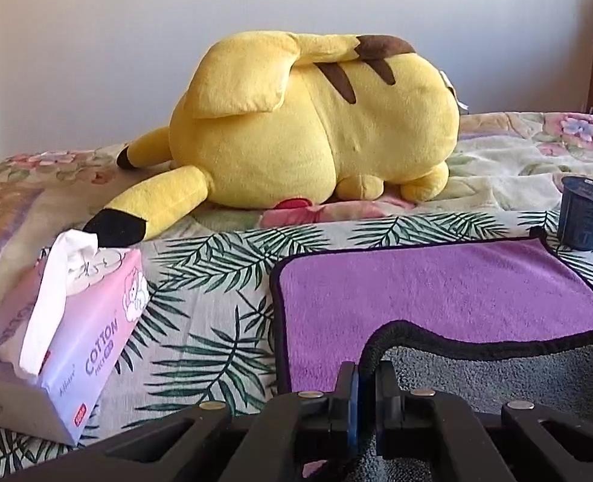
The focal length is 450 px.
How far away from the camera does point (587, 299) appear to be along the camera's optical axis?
324 mm

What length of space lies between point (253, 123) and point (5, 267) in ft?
1.072

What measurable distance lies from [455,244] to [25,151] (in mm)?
1626

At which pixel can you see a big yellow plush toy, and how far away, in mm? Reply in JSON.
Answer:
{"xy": [318, 121], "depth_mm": 527}

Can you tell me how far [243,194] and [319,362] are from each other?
276 mm

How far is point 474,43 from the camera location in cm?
141.7

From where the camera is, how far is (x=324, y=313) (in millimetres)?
332

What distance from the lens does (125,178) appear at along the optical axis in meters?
0.659

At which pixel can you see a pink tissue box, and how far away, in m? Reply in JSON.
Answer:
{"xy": [64, 333], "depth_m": 0.243}

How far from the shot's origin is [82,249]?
29.8 centimetres

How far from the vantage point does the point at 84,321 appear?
0.259m

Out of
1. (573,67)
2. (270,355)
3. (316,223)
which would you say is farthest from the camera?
(573,67)

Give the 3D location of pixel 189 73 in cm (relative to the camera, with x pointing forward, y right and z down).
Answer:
(141.1, -37.1, -55.6)

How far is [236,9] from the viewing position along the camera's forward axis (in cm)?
132.1

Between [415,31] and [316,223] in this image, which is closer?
[316,223]

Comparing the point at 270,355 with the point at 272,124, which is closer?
the point at 270,355

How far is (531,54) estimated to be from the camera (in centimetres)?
143.5

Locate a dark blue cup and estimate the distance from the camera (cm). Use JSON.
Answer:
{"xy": [584, 212], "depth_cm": 38.6}

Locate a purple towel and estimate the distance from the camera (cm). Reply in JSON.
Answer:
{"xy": [438, 284], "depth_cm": 35.7}

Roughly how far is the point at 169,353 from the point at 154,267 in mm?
115

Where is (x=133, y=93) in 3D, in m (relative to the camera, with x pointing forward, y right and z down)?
(1.418, -0.573, -0.504)
